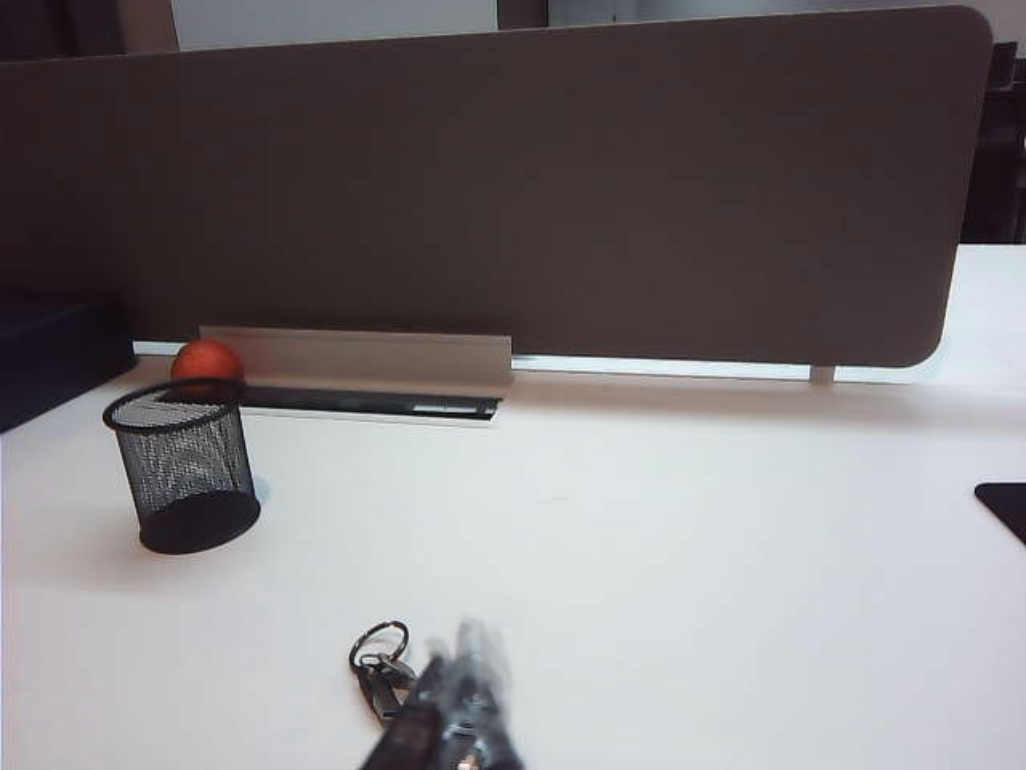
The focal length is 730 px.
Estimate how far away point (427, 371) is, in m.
0.795
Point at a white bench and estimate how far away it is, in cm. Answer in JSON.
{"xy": [722, 546], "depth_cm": 49.5}
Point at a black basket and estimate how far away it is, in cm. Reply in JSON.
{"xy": [185, 469], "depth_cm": 49.8}
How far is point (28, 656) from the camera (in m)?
0.417
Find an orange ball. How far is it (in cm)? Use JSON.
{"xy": [206, 363], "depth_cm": 77.7}
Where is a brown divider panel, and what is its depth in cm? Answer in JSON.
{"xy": [529, 193], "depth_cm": 72.8}
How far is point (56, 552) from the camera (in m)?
0.516
